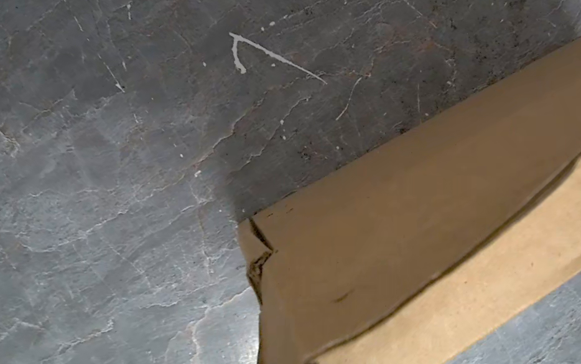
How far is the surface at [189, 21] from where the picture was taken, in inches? 10.4 in from the camera.
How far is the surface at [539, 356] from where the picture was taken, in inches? 12.5 in from the camera.
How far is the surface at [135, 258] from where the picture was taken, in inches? 10.4 in from the camera.
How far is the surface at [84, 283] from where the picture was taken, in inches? 10.3 in from the camera.
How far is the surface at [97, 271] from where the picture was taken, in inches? 10.3 in from the camera.
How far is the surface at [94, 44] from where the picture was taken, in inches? 10.0 in from the camera.
